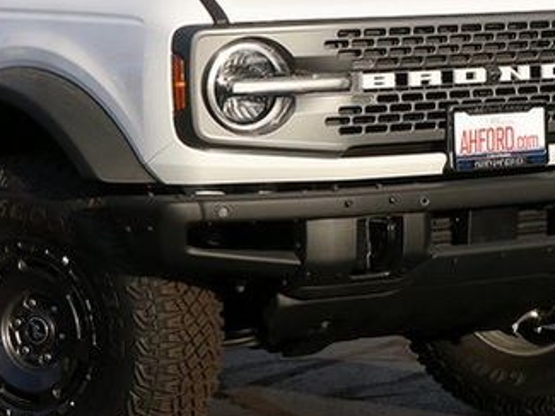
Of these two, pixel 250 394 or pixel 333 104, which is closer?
pixel 333 104

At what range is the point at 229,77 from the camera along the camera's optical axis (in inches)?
187

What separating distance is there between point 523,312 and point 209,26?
1322 mm

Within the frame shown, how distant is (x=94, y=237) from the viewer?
4.89 m

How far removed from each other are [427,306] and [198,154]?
0.77 metres

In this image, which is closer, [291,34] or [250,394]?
[291,34]

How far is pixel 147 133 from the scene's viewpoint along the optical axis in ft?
15.7

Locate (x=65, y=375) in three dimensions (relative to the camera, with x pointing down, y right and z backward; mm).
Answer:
(447, -564, -5123)

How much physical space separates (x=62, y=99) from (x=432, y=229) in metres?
1.02

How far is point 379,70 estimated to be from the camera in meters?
4.91

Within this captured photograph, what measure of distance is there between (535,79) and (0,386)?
1.68 meters

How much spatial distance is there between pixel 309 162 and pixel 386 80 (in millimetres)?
298

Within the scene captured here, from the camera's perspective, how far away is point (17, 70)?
5106 millimetres

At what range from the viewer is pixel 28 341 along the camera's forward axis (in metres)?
5.22

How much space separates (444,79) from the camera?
4993mm

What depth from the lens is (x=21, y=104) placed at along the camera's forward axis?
4.95m

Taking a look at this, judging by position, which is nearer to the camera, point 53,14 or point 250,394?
point 53,14

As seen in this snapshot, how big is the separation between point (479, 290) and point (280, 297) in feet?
1.87

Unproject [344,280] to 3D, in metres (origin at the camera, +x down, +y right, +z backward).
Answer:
(0.18, 0.17, -4.83)

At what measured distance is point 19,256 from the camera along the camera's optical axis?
5.18 m

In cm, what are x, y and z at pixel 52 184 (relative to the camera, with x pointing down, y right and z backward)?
(-6, -59, -504)
